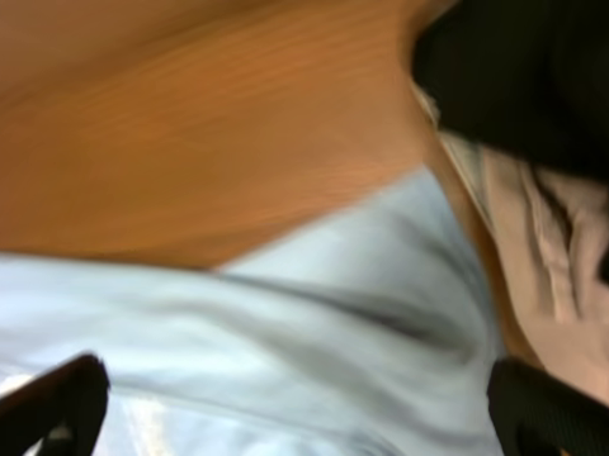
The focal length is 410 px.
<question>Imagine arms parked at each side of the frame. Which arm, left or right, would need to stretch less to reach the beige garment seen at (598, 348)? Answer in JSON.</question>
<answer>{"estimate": "right"}</answer>
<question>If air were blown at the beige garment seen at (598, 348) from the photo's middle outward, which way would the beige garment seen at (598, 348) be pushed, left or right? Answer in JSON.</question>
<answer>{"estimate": "right"}</answer>
